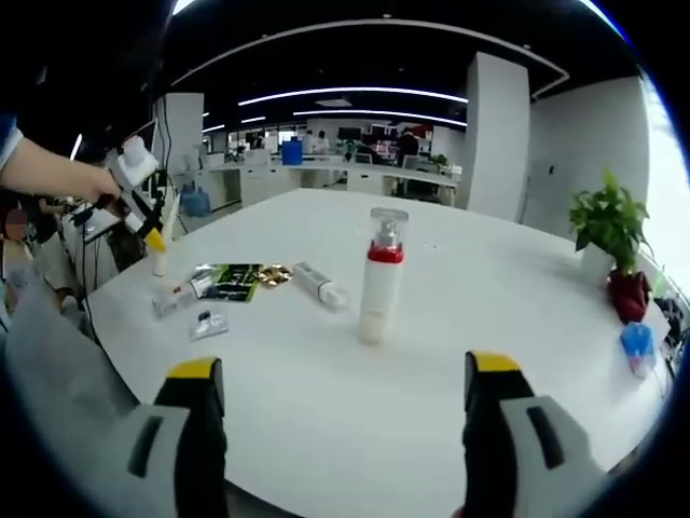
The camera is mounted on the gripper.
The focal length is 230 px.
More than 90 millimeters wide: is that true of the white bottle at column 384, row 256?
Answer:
no
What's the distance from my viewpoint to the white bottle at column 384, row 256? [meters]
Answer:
0.228 meters
